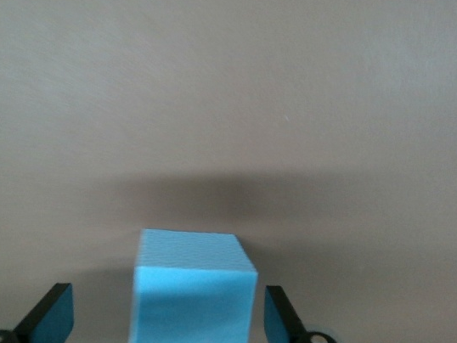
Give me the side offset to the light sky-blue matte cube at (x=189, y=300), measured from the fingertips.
0.01 m to the right.
